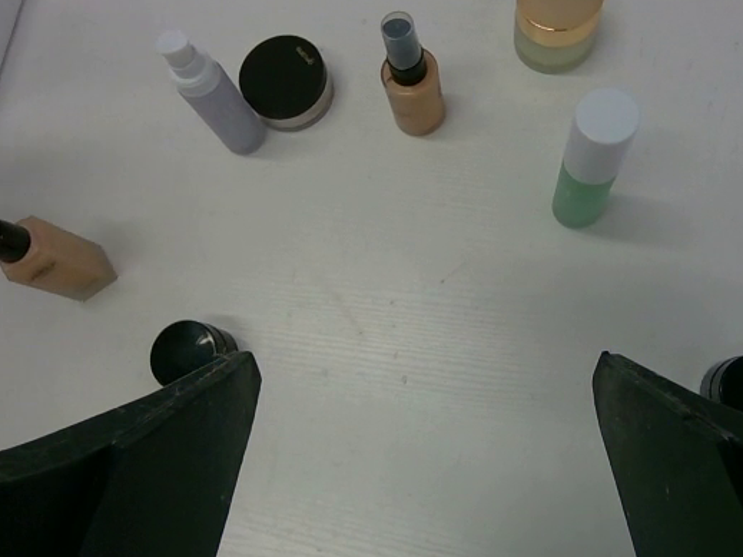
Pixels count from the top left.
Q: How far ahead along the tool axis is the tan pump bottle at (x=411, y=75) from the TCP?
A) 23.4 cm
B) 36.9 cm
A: A
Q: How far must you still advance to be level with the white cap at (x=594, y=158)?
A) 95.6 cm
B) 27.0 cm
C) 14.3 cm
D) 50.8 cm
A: C
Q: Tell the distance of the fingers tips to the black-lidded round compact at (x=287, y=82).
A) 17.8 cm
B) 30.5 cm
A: B
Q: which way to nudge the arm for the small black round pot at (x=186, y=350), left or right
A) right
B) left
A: B
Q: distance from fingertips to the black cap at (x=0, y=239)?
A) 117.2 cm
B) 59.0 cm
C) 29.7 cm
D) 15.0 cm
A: C
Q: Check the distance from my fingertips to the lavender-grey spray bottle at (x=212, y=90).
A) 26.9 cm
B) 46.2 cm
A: A
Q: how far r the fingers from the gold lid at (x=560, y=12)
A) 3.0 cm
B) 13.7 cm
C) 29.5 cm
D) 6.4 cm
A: C
